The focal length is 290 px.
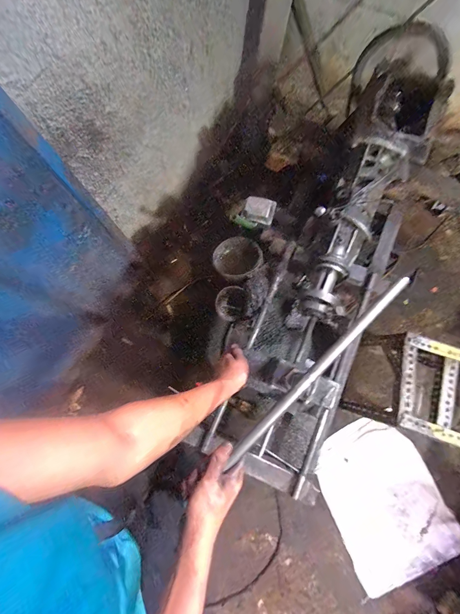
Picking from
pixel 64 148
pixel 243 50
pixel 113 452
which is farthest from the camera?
pixel 243 50

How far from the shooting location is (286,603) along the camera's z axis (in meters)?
1.120

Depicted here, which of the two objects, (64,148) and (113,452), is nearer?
(113,452)

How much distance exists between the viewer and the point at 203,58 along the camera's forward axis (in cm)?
108.2

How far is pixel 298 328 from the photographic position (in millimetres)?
787

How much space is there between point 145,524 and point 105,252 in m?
0.873

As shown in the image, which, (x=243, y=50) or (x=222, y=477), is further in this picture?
(x=243, y=50)

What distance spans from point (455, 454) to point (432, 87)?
55.97 inches

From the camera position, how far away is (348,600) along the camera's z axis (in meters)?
1.108

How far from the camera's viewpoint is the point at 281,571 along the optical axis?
1.143 metres

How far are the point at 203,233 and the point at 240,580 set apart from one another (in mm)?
1596

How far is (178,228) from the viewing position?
158.7cm

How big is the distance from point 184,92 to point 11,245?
33.58 inches

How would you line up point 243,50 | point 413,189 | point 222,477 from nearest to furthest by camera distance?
1. point 222,477
2. point 243,50
3. point 413,189

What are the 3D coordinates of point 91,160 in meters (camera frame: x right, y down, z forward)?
(-0.430, -0.451, 0.893)

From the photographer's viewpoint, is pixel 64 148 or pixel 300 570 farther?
pixel 300 570

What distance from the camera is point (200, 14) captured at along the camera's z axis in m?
0.970

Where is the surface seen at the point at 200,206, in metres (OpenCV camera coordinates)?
(-0.161, -0.546, 1.570)

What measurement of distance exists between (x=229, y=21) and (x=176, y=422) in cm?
141.8

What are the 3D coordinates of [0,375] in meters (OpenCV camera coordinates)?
(-0.750, 0.223, 0.945)

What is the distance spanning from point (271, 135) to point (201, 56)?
0.575 metres

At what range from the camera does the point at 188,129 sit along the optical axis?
124.8cm

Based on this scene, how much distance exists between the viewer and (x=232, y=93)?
1366mm
